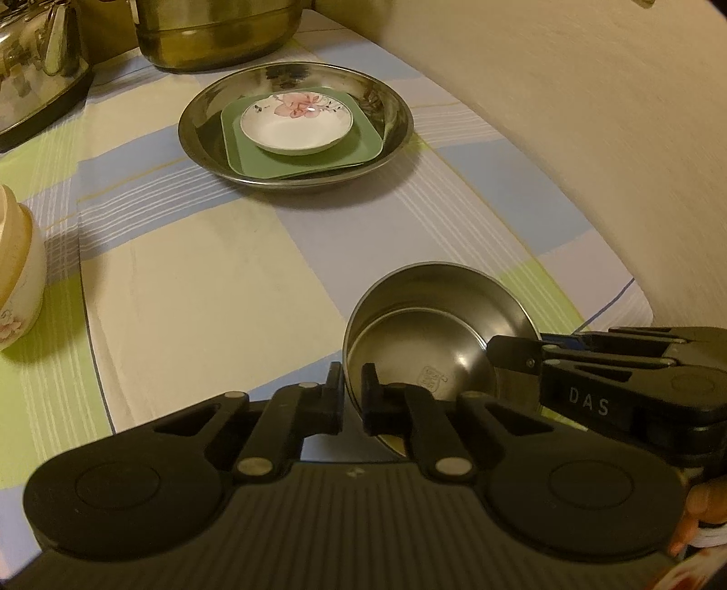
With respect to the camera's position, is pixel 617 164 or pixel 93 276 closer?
pixel 93 276

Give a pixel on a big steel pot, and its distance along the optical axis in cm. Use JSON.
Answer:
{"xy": [218, 32], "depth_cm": 31.1}

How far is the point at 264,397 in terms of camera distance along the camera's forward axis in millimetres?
188

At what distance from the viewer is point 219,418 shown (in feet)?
0.26

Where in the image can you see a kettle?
[36, 59]

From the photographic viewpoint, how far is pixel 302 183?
0.23 meters

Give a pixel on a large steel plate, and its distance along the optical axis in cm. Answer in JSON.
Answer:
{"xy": [199, 135], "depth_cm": 25.8}

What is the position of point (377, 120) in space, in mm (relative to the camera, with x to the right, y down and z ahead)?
(22, -163, 301)

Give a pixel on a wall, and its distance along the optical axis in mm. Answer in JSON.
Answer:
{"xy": [590, 113], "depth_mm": 255}

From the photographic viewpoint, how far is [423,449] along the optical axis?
6.7 centimetres

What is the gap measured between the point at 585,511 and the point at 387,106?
1.120ft

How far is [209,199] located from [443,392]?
0.750 ft

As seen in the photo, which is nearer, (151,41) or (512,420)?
(512,420)

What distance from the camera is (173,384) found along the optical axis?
0.18 meters

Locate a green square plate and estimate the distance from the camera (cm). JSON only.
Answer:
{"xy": [317, 161], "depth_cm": 28.0}

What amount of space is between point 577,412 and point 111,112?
0.53 metres

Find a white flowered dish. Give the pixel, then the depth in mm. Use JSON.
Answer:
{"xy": [296, 122], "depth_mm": 307}

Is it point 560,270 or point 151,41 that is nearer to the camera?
point 560,270

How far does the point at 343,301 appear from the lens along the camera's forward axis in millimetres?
226

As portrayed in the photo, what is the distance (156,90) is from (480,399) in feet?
1.60

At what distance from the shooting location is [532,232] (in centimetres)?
28.5

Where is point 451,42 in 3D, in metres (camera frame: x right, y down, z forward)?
(0.132, -0.334, 0.359)

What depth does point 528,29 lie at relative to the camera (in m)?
0.26
